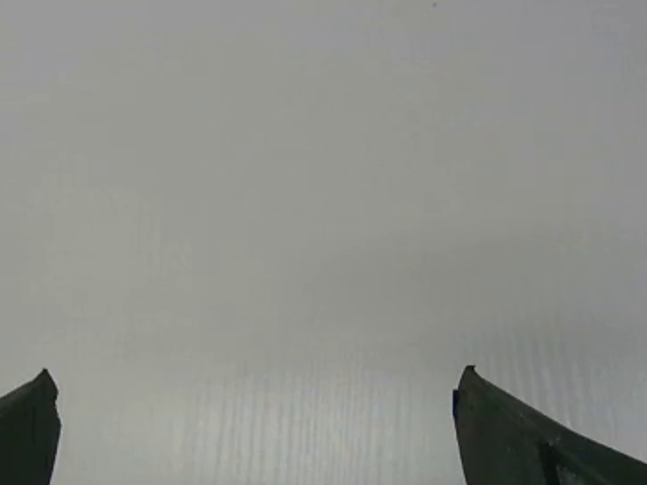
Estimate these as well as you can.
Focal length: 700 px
The surface at 549,352 sits 237mm from the camera.
As for the surface at 257,98 and the surface at 535,452, the farther away is the surface at 257,98.
Subtracting the depth of the surface at 521,307 from that of the surface at 211,129 gives 80mm.
Relative to the camera, the surface at 638,209 sits at a depth of 244mm.
The surface at 597,22 appears at a camera distance of 276mm.
The real-world distance between the surface at 597,22 and the surface at 638,209 is approximately 78mm.
